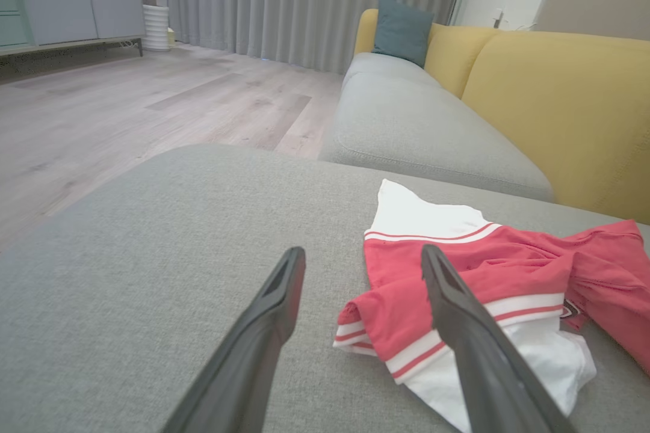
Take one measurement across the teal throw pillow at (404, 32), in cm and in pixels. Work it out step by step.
True size ≈ 42.1 cm
Edge pixels: (377, 27), (427, 37)
Size in pixels = √((427 - 377)² + (37 - 27)²) = 51 px
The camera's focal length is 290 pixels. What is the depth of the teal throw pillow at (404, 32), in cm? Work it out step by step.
Depth = focal length · true size / size in pixels = 290 · 42.1 / 51 = 239.4 cm
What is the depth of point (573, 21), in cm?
121.3
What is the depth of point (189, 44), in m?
3.208
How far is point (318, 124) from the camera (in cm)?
175.3
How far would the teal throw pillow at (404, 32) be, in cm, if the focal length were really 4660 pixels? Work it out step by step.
Depth = focal length · true size / size in pixels = 4660 · 42.1 / 51 = 3846.8 cm
